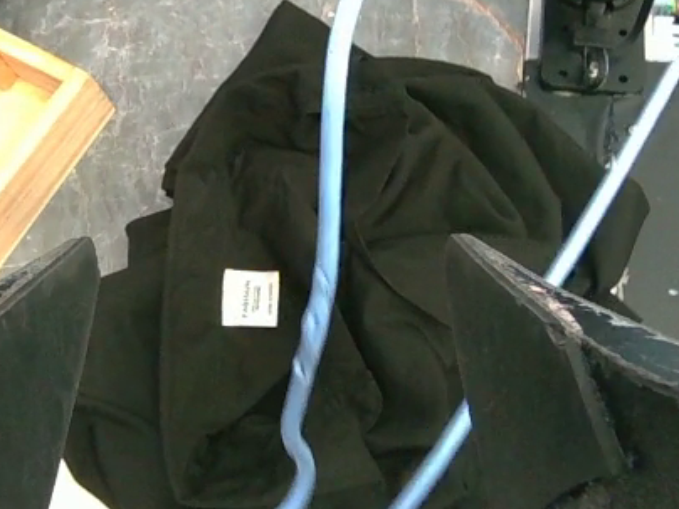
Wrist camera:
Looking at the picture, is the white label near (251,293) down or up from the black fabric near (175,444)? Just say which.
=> Up
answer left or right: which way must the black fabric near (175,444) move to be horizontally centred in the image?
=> Right
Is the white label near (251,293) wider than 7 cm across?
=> No
